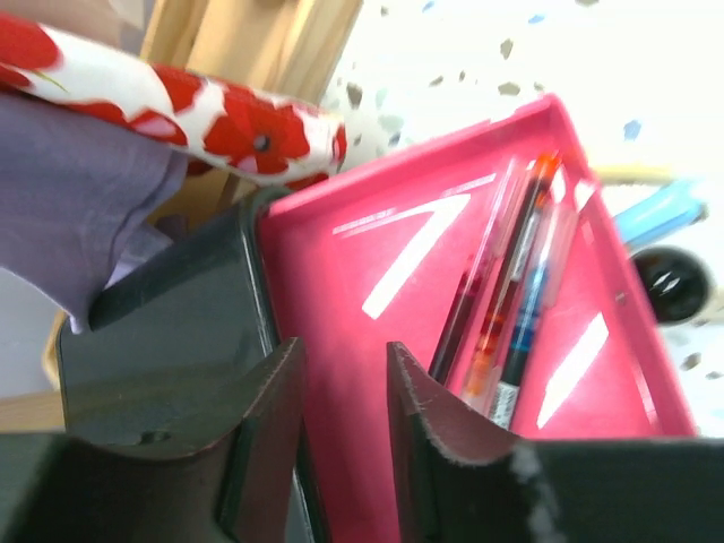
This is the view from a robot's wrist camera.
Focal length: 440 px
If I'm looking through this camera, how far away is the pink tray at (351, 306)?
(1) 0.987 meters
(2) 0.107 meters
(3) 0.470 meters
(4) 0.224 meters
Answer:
(4) 0.224 meters
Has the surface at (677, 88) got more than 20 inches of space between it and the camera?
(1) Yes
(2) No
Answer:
(2) No
